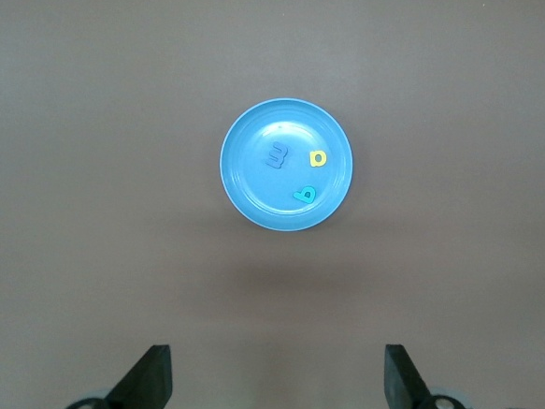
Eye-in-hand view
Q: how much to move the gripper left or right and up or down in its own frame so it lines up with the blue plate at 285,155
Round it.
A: 1 in to the left, 5 in up.
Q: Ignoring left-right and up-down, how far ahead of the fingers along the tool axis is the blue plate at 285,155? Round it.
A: Approximately 16 in.
